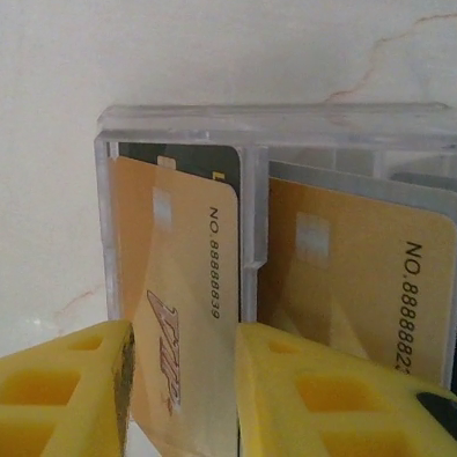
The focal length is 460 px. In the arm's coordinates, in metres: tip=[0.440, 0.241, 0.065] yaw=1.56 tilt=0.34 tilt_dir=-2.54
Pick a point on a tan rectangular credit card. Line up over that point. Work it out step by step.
Tan rectangular credit card: at (176, 220)
Spot straight below the gripper: (190, 328)
Error right in the picture ≈ -0.003 m
Error up in the picture ≈ 0.023 m
Picture right, in the arm's axes = (cos(yaw), sin(yaw)) = (cos(1.56), sin(1.56)) = (0.011, 1.000)
Picture up, in the arm's axes = (-sin(yaw), cos(yaw)) = (-1.000, 0.011)
Move = error right · picture right + error up · picture up = -0.003 · (0.011, 1.000) + 0.023 · (-1.000, 0.011) = (-0.023, -0.003) m
New position = tip + move = (0.440, 0.241) + (-0.023, -0.003) = (0.417, 0.238) m
Distance to move = √((-0.023)² + (-0.003)²) = 0.023 m
Lined up before the move (within 0.02 m)? 0.023 ≥ 0.02, so no
